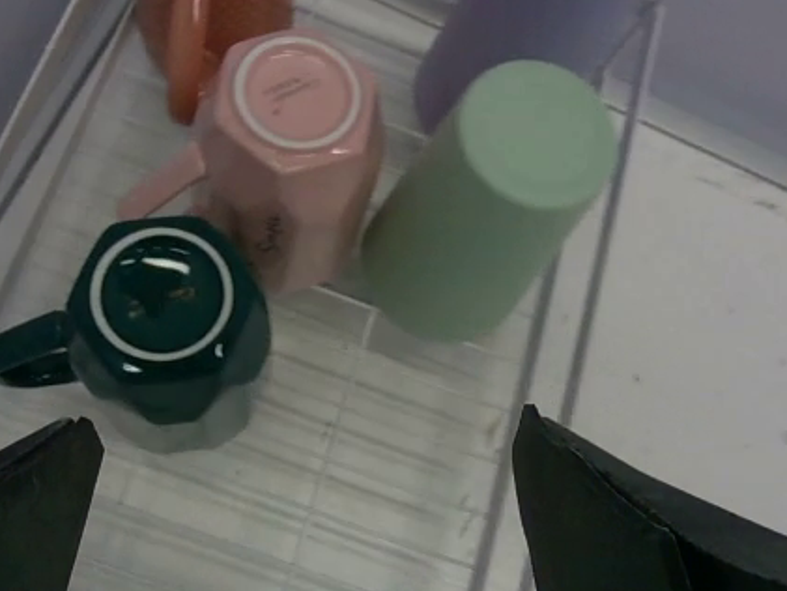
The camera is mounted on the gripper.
Question: Suppose the pink cup at <290, 131> is pushed on its right side, camera view. Does it slide toward the dark mug at <167, 330>?
Answer: yes

Question: If a person described the dark mug at <167, 330> as being to the left of the pink cup at <290, 131> here, did they make an error?
Answer: no

